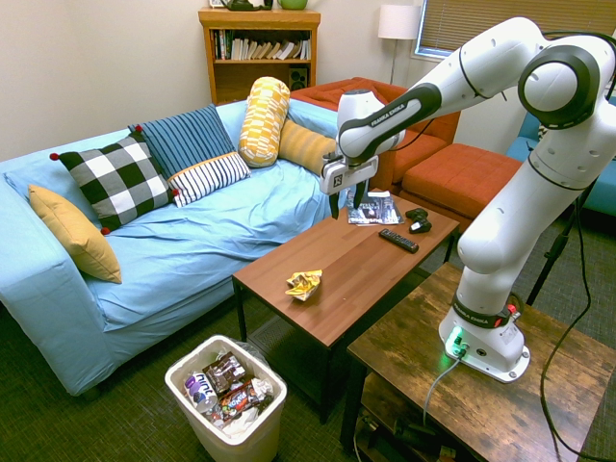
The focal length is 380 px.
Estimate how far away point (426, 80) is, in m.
0.718
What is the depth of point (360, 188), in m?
1.101
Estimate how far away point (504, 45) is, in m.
0.624
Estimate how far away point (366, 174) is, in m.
1.078
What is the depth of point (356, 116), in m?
0.920
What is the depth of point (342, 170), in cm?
100.0
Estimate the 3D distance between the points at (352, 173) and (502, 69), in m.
0.458
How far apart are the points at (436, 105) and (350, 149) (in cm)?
20.2
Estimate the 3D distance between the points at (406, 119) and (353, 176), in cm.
30.9
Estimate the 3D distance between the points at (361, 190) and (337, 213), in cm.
10.3
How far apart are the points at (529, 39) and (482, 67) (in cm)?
7.6
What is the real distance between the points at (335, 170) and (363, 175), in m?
0.123
